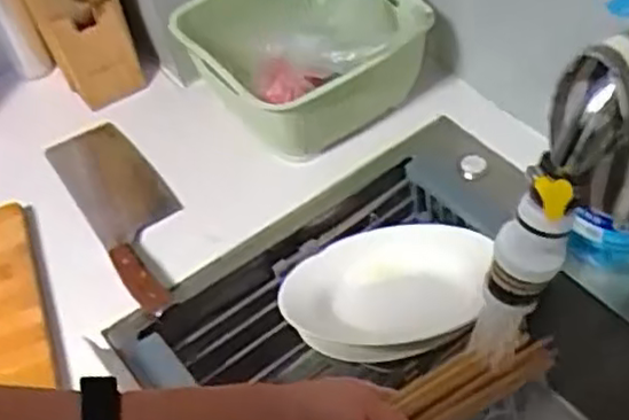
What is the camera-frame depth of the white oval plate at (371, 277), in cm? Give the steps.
Edge pixels: (280, 286), (483, 284)
Actual size parallel to the image plane ≈ 21.4 cm
Size in pixels = √((483 - 280)² + (286 - 284)²) = 203 px
Focal length ≈ 760 px
Depth = focal length × actual size / size in pixels = 760 × 21.4 / 203 = 80.1 cm
